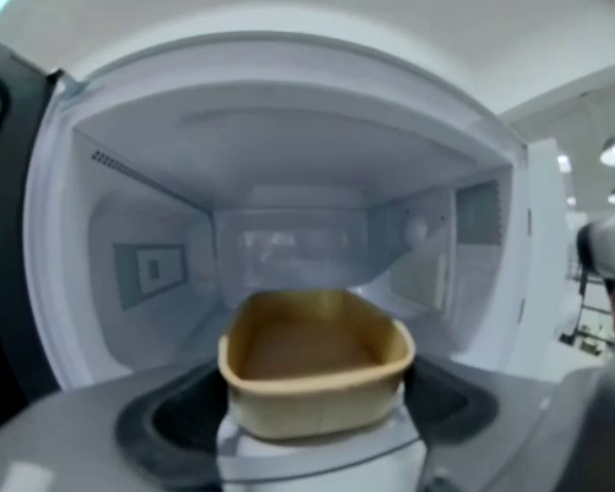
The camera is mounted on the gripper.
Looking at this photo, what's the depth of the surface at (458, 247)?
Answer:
The depth of the surface at (458, 247) is 0.152 m.
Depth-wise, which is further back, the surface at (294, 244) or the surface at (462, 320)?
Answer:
When the surface at (294, 244) and the surface at (462, 320) are compared by camera distance, the farther is the surface at (294, 244).
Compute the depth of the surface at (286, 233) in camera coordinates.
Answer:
The camera is separated from the surface at (286, 233) by 0.340 m.
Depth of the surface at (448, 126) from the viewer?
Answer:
The surface at (448, 126) lies at roughly 0.080 m from the camera.
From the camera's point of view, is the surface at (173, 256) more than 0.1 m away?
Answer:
yes
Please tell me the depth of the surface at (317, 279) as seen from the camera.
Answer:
The distance from the camera to the surface at (317, 279) is 0.354 m.
